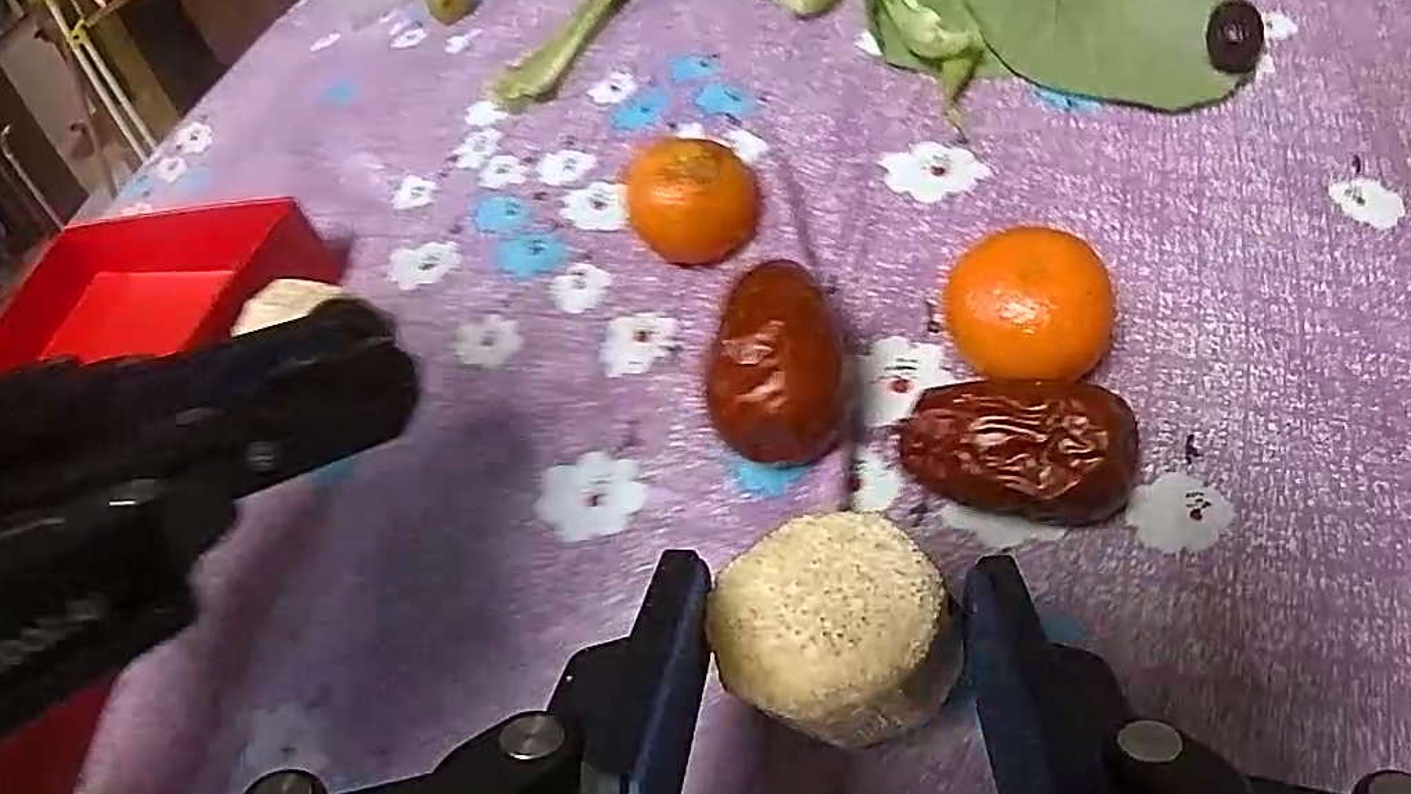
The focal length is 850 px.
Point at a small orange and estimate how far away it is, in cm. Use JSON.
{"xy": [1031, 294], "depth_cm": 15.6}
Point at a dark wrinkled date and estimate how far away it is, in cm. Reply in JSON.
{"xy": [1046, 451], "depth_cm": 14.0}
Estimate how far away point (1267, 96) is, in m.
0.221
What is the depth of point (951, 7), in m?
0.259
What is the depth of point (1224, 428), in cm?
15.7
